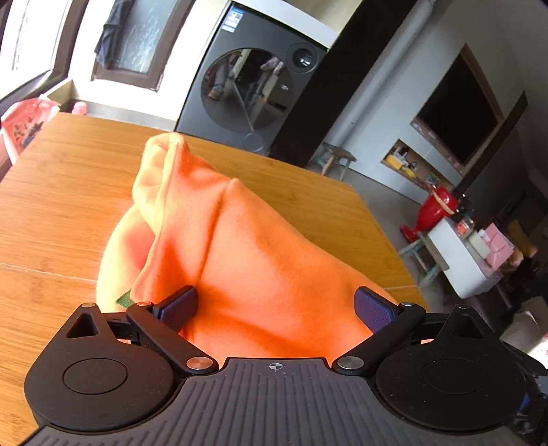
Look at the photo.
the point at (108,358) depth (from camera): 5 cm
heaped orange garment position in the image: (239,247)
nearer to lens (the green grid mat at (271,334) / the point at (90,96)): can't see any green grid mat
the point at (464,73) to the point at (296,18) dist: 224 cm
